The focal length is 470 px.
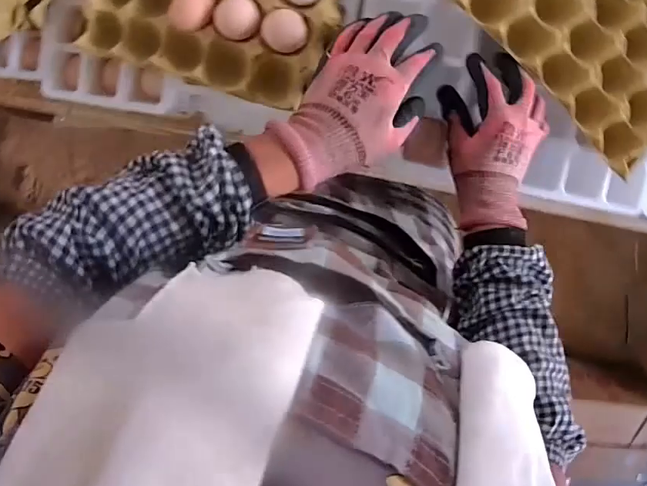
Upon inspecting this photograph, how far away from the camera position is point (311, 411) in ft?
0.62

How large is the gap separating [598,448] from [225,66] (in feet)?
4.51

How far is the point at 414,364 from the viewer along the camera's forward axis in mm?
234

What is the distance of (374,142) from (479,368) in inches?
7.67

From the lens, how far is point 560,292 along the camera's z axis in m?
1.38

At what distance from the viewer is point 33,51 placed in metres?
0.47

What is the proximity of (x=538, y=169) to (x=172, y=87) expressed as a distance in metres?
0.41

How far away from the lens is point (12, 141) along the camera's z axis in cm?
123.9

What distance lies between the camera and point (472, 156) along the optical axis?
1.323 ft

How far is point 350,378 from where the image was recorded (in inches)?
8.27

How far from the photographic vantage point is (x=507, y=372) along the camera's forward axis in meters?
0.25

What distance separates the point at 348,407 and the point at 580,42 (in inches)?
16.18

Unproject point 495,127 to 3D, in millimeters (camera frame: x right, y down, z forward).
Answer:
(151, -99, 387)

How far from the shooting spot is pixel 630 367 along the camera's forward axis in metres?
1.31

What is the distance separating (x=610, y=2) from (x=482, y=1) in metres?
0.14

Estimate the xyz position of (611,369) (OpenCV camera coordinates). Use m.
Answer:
(0.927, 0.450, 1.307)

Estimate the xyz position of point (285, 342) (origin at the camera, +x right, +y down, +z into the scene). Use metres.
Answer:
(-0.016, 0.041, 0.189)
